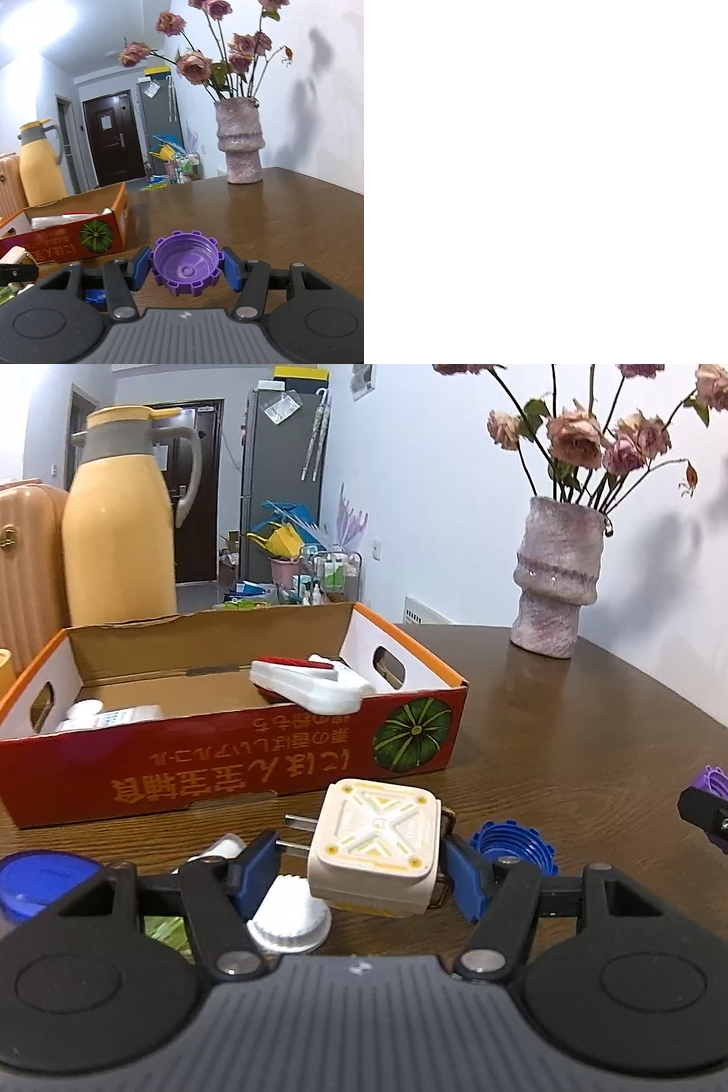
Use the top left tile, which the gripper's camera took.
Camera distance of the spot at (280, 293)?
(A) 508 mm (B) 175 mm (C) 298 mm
(B)
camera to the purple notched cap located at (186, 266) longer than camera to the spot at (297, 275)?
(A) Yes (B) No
(A)
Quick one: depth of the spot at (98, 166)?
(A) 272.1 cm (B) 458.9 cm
(B)
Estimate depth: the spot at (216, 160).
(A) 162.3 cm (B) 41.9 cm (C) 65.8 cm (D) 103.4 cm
(A)
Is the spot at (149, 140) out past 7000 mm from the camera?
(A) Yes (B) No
(B)
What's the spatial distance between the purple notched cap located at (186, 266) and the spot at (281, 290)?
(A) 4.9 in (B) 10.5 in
(A)
